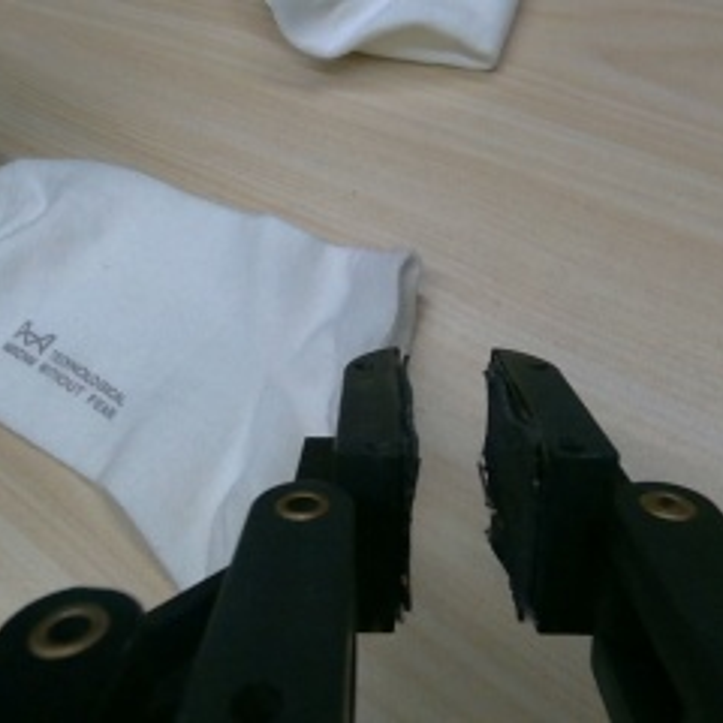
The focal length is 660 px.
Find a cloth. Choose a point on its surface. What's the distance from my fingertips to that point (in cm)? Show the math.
Where the fingertips would meet: pixel (439, 399), depth ≈ 11.2 cm
Cloth: pixel (426, 31), depth ≈ 19.5 cm
Ahead = object depth - fingertip depth = 19.5 - 11.2 = 8.3 cm
Right of the fingertips ≈ 0.3 cm
Down from the fingertips ≈ -10.5 cm
Straight-line distance = √(ahead² + right² + down²) = √(8.3² + 0.3² + (-10.5)²) = 13.4 cm
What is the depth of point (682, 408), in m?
0.14
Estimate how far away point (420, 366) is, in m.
0.16
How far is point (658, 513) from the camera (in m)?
0.07
